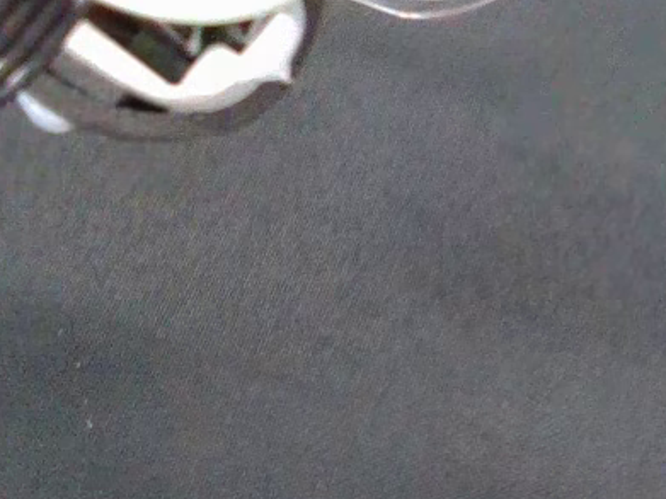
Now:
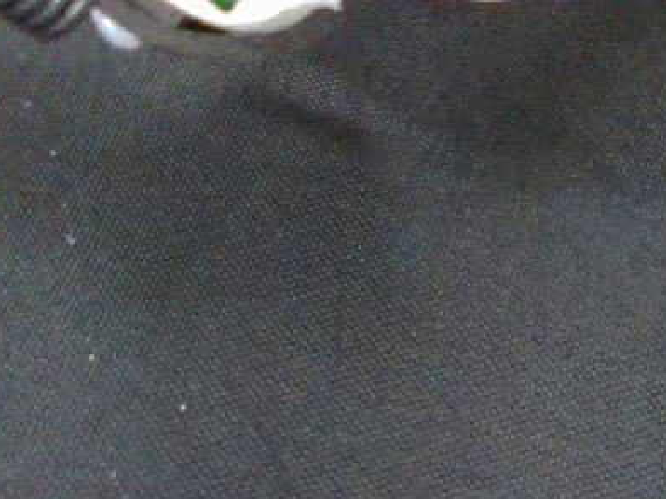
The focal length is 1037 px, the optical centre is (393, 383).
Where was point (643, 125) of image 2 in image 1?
[478, 337]
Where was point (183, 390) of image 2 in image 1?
out of view
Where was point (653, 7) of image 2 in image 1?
[489, 253]
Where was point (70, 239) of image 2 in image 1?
[91, 424]
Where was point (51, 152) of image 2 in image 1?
[78, 365]
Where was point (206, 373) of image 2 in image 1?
out of view
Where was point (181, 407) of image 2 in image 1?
out of view
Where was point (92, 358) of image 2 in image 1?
out of view
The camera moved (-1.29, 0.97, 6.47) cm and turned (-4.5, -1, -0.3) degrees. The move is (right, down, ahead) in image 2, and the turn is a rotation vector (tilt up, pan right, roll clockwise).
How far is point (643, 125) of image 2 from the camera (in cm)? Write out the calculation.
Match in image 1: (478, 337)
Lens distortion: small
With the camera's turn undone = (478, 337) rotated by (4.5, 1, 0.3) degrees = (497, 255)
Disparity in x = 497 - 643 = -146 px
Pixels from centre = 497 - 393 = 104 px
Depth = (focal length * move right - pixels from centre * move ahead) / disparity = (1037 * (-1.29) - 104 * 6.47) / (-146) = (-1337.73 - 672.88) / (-146) = -2010.61 / (-146) = 13.8 cm
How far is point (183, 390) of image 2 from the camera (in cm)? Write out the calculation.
Match in image 1: out of view, so can't triangulate
Depth by eye ≈ 11.9 cm
